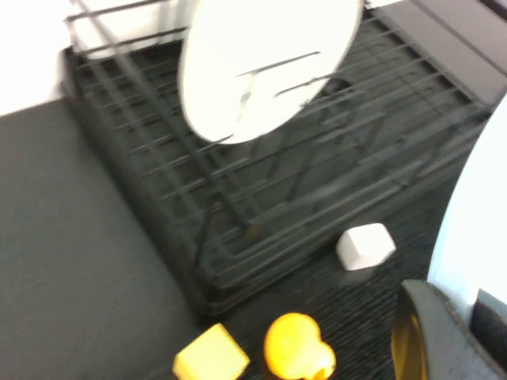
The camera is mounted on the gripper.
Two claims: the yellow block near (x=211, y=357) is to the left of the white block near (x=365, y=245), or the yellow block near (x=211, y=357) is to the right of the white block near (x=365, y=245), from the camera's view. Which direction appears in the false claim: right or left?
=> Right
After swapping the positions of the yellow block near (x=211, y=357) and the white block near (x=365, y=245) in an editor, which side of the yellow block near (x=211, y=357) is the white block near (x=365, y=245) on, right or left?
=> Left
